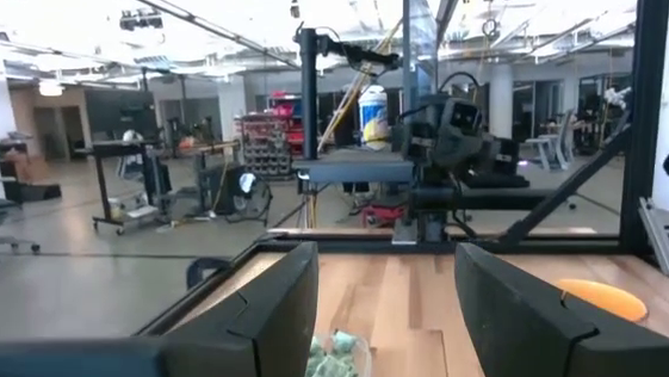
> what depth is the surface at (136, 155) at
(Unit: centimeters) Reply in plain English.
Relative to the camera, the surface at (136, 155) sits at a depth of 348.8 centimeters.
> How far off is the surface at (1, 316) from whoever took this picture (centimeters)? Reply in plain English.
The depth of the surface at (1, 316) is 205.7 centimeters.
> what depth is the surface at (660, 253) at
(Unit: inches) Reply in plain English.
Relative to the camera, the surface at (660, 253) sits at a depth of 19.7 inches.
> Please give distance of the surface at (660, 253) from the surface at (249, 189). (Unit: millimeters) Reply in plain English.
Measured point to point, the surface at (660, 253) and the surface at (249, 189) are 3127 millimeters apart.
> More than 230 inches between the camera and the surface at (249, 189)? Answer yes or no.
No
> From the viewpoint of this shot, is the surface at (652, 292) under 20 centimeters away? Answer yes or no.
No
